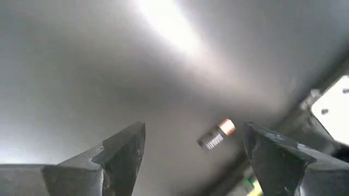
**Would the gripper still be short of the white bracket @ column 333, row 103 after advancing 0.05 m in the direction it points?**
Yes.

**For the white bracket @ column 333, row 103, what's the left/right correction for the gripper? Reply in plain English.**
The arm's lateral step to align the jaws with the white bracket @ column 333, row 103 is 158 mm to the right.

